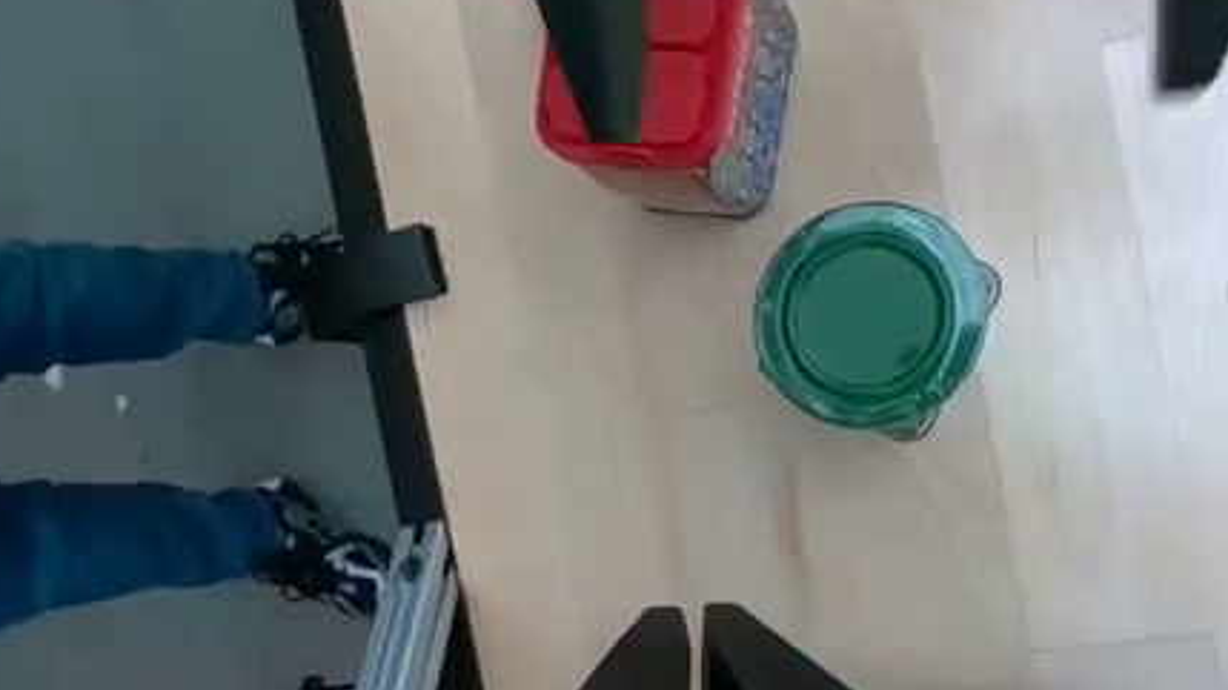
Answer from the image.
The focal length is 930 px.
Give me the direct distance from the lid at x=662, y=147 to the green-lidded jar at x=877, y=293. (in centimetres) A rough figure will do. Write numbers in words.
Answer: seven centimetres
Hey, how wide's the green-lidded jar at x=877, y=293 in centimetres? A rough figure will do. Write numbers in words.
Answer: four centimetres
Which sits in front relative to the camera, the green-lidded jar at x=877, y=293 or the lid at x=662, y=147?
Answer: the green-lidded jar
